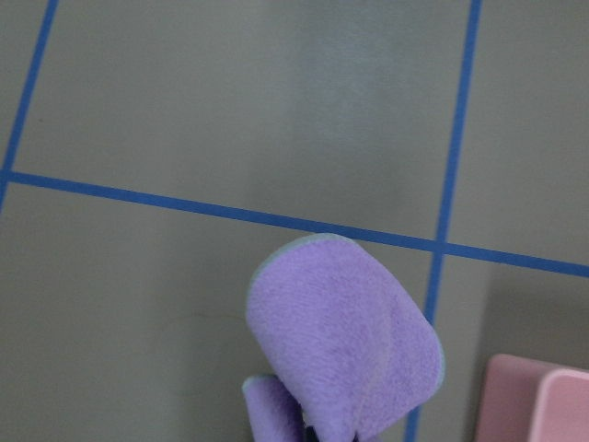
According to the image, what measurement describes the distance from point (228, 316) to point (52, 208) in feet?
0.621

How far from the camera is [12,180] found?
392 millimetres

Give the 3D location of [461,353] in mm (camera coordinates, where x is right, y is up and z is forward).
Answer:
(142, -114, 363)

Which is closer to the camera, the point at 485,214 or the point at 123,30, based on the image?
the point at 485,214

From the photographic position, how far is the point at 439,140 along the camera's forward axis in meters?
0.383

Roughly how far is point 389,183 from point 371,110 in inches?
2.72

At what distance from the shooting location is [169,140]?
392 mm

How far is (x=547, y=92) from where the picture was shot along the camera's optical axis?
0.385 meters

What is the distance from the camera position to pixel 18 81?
40.3 cm

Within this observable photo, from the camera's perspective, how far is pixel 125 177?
38.9 cm

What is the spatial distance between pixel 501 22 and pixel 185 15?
296 mm

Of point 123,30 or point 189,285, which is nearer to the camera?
point 189,285

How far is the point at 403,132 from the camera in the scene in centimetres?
38.5

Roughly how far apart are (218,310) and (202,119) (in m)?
0.175

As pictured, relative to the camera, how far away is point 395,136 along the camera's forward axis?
38.5 centimetres

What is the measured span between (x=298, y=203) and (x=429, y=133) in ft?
0.439

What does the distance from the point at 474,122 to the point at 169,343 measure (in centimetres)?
33.5

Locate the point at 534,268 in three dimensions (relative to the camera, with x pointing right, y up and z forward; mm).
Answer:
(207, -42, 368)

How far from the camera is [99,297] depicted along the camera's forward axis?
37.8 centimetres

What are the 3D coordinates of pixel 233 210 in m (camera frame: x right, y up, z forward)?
(-0.056, 0.008, 0.383)
